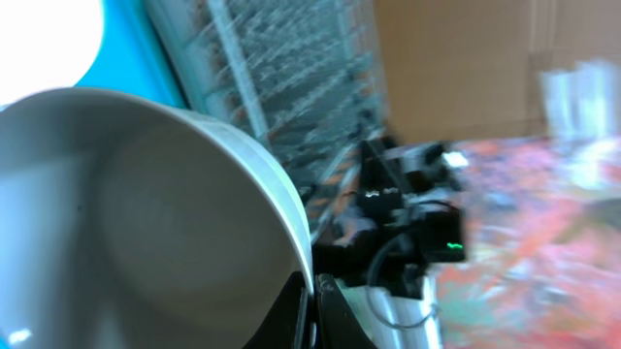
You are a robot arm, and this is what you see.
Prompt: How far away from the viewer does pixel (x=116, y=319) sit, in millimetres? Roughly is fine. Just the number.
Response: 128

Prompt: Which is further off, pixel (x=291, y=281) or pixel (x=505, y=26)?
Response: pixel (x=505, y=26)

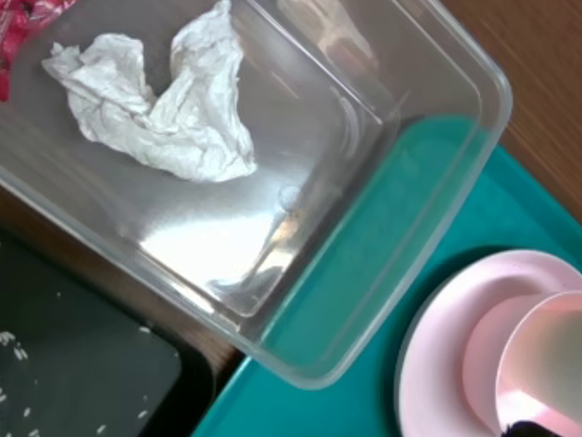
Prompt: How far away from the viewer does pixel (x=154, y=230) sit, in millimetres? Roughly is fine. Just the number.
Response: 324

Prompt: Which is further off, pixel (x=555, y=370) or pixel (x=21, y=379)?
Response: pixel (x=555, y=370)

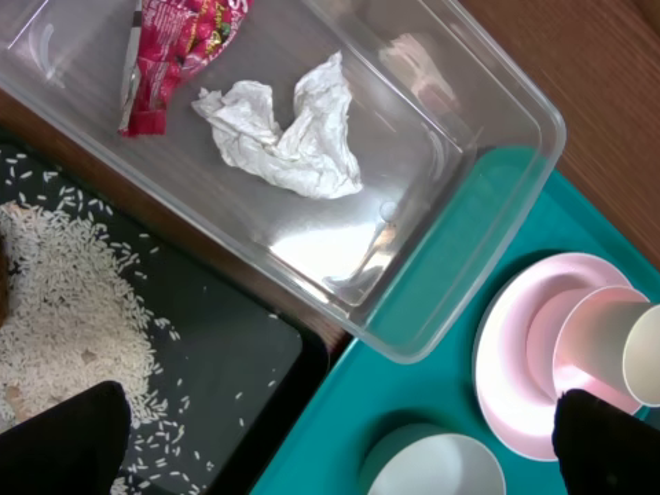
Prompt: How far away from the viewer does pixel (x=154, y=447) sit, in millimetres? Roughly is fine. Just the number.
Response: 318

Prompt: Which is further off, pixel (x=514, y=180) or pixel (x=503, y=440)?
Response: pixel (x=503, y=440)

